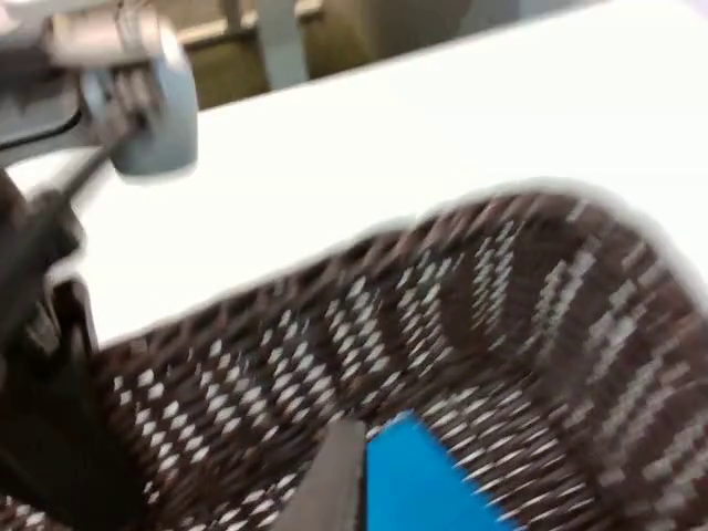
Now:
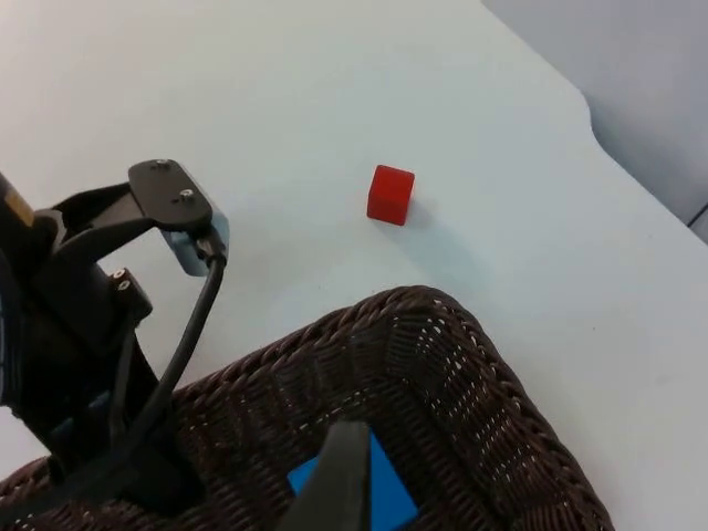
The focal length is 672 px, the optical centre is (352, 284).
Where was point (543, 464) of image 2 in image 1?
out of view
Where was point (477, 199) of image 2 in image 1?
out of view
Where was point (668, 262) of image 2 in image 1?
out of view
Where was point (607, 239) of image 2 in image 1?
out of view
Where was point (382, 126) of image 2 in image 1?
out of view
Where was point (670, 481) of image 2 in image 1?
out of view
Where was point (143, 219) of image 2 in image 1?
moved
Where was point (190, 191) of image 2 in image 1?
moved
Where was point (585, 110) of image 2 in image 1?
out of view
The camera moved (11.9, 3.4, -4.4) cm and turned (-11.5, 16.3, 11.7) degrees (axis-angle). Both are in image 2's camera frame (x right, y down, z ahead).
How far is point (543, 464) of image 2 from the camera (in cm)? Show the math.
Same point in image 1: out of view, so can't triangulate
Estimated depth: about 35.6 cm
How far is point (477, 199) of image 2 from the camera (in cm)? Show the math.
Same point in image 1: out of view, so can't triangulate
Estimated depth: about 51.1 cm
